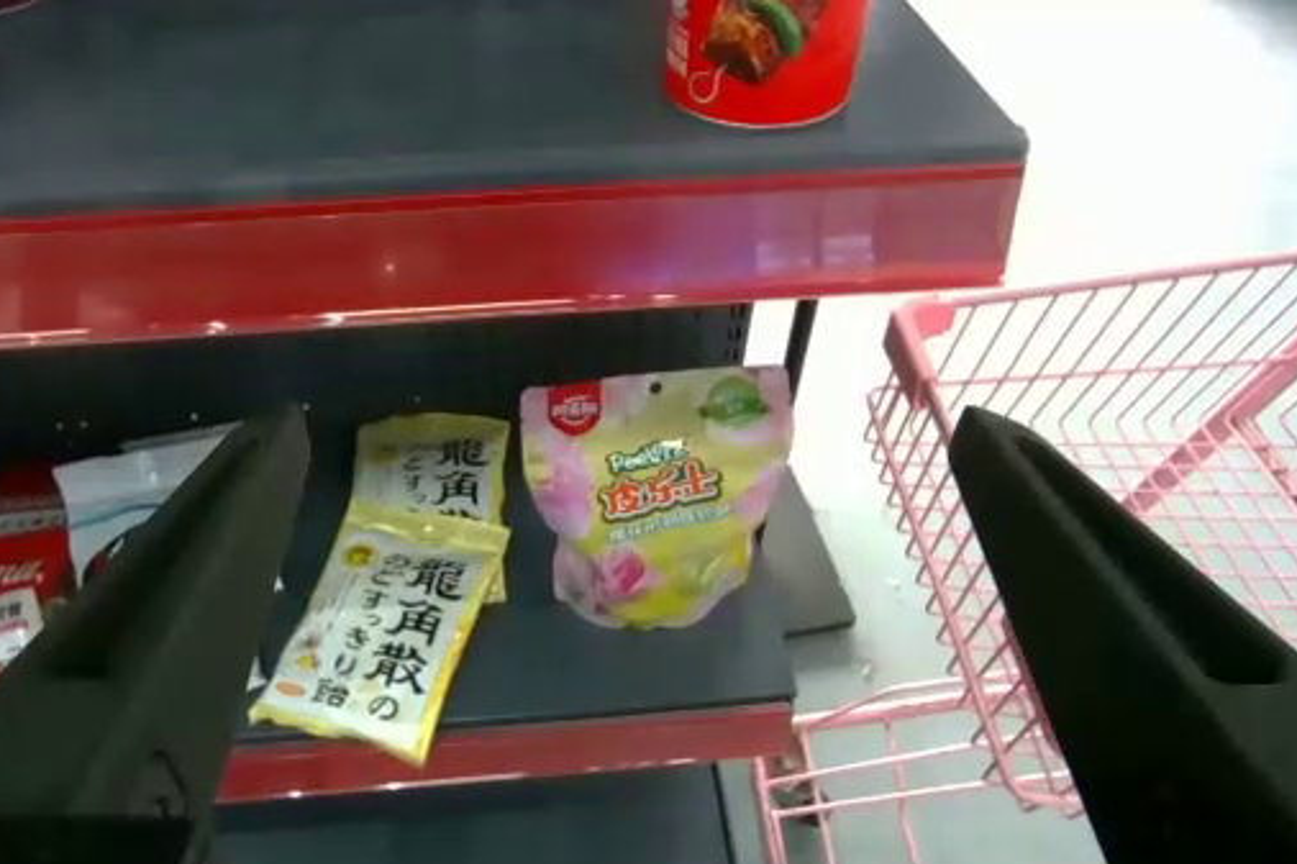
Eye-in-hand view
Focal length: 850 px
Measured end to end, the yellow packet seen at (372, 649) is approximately 18 centimeters.
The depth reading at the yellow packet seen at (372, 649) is 59 centimeters.
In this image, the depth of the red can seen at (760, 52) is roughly 26 centimeters.
